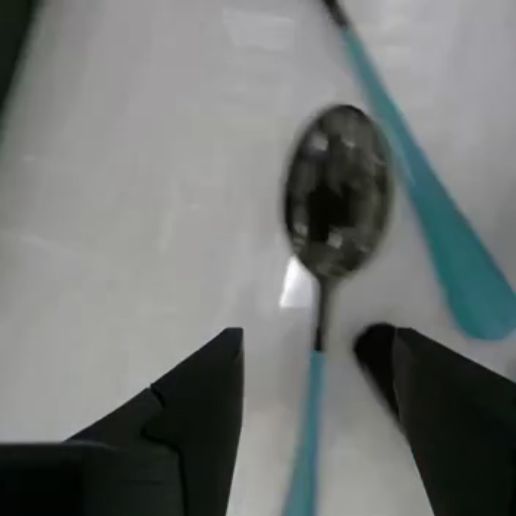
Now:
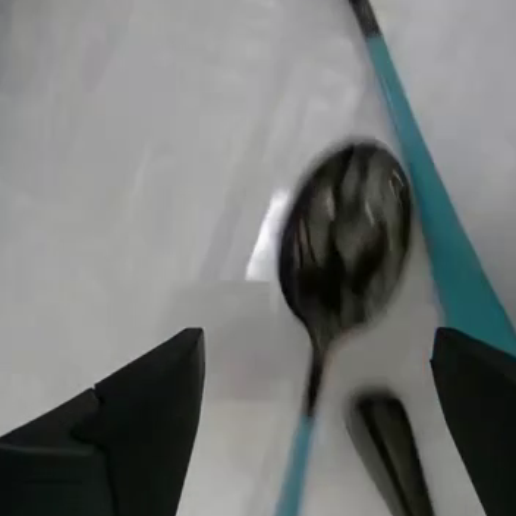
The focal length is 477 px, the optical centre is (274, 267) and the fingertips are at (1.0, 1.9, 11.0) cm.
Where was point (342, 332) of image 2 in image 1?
[342, 271]
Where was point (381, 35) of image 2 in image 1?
[354, 27]
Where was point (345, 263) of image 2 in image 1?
[335, 203]
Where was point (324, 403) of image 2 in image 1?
[332, 338]
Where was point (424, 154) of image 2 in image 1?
[399, 123]
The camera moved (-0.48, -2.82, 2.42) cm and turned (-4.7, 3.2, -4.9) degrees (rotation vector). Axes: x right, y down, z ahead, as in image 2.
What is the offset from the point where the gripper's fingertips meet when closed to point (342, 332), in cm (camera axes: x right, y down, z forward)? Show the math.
Same point in image 1: (342, 271)
Lens distortion: small
With the camera's turn undone = (342, 271) rotated by (4.7, -3.2, 4.9) degrees = (316, 237)
Parallax in y = 237 − 332 = -95 px
Pixels from centre = 237 − 267 = -30 px
Depth = (focal length × move down − pixels from centre × move ahead) / parallax = (477 × (-2.82) − (-30) × 2.42) / (-95) = (-1345.14 − (-72.6)) / (-95) = -1272.54 / (-95) = 13.4 cm
Right of the camera = (x − centre x) × depth / focal length = (342 − 274) × 13.4 / 477 = 1.9 cm
Down from the camera = (y − centre y) × depth / focal length = (332 − 267) × 13.4 / 477 = 1.8 cm
From the fingertips = (right, down, depth) − fingertips = (1.9, 1.8, 13.4) − (1.0, 1.9, 11.0) = (0.9, -0.1, 2.4) cm
Is that point where the fingertips would close? no
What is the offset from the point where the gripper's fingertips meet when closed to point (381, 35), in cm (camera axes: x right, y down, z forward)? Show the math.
Same point in image 1: (354, 27)
Lens distortion: small
With the camera's turn undone = (354, 27) rotated by (4.7, -3.2, 4.9) degrees = (352, -15)
Parallax in y = -15 − 35 = -50 px
Pixels from centre = -15 − 267 = -282 px
Depth = (focal length × move down − pixels from centre × move ahead) / parallax = (477 × (-2.82) − (-282) × 2.42) / (-50) = (-1345.14 − (-682.44)) / (-50) = -662.7 / (-50) = 13.3 cm
Right of the camera = (x − centre x) × depth / focal length = (381 − 274) × 13.3 / 477 = 3.0 cm
Down from the camera = (y − centre y) × depth / focal length = (35 − 267) × 13.3 / 477 = -6.5 cm
From the fingertips = (right, down, depth) − fingertips = (3.0, -6.5, 13.3) − (1.0, 1.9, 11.0) = (2.0, -8.4, 2.3) cm
Is that point where the fingertips would close? no
